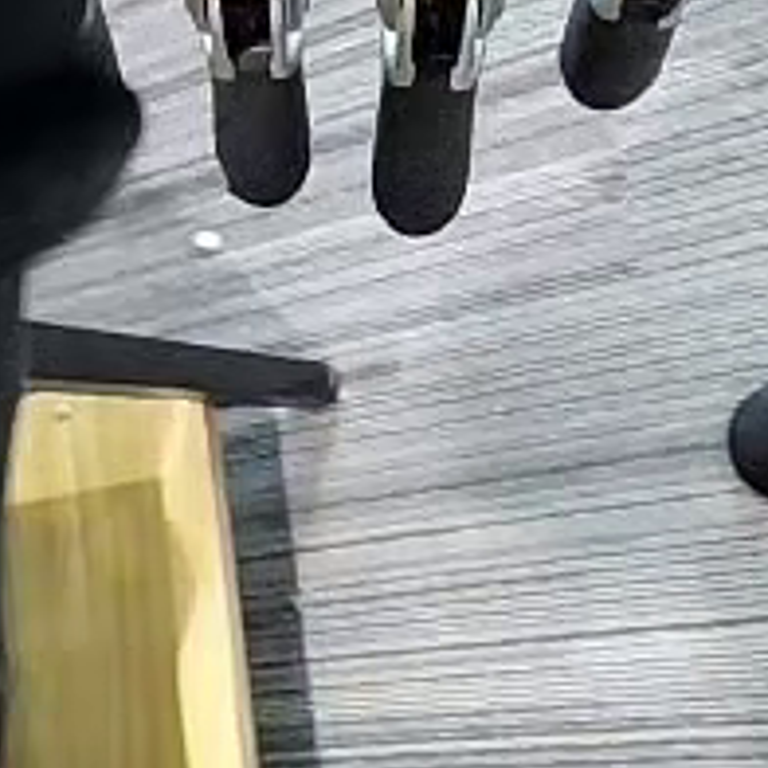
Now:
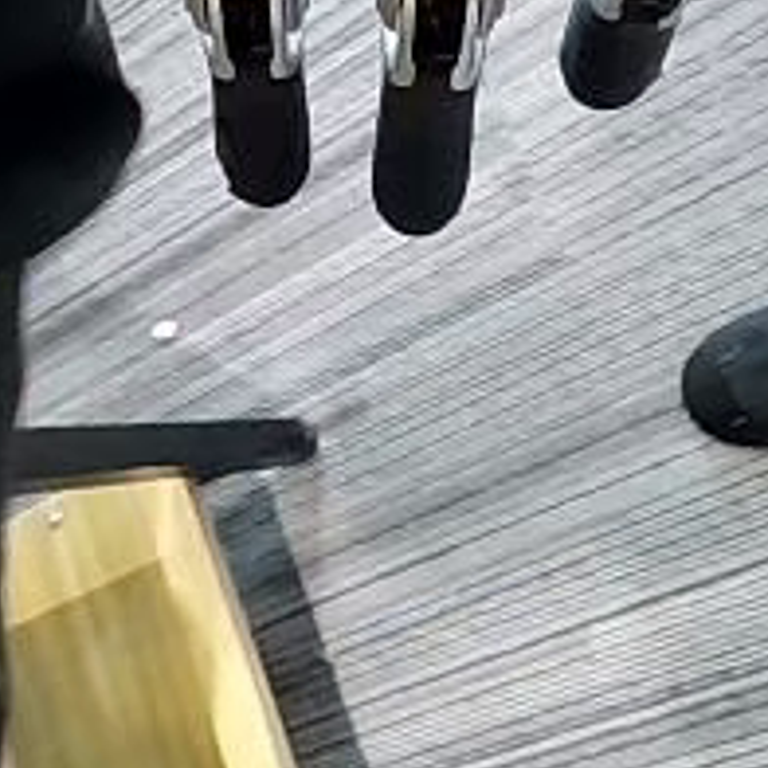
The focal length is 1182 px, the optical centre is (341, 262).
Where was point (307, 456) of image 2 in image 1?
[326, 402]
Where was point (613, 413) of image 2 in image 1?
[648, 436]
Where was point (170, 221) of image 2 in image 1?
hidden
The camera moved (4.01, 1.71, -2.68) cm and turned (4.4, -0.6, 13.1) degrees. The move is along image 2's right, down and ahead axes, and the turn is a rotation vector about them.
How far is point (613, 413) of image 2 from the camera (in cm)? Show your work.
Match in image 1: (648, 436)
Lens distortion: small
Without the rotation = (648, 436) rotated by (-4.4, 0.6, -13.1) degrees = (707, 453)
Disparity in x = 707 − 613 = 94 px
Pixels from centre = 707 − 341 = 366 px
Depth = (focal length × move right − pixels from centre × move ahead) / disparity = (1182 × 4.01 − 366 × (-2.68)) / 94 = (4739.82 − (-980.88)) / 94 = 5720.7 / 94 = 60.9 cm
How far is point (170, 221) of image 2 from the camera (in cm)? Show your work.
Match in image 1: hidden, so can't triangulate
Estimated depth ≈ 75.8 cm
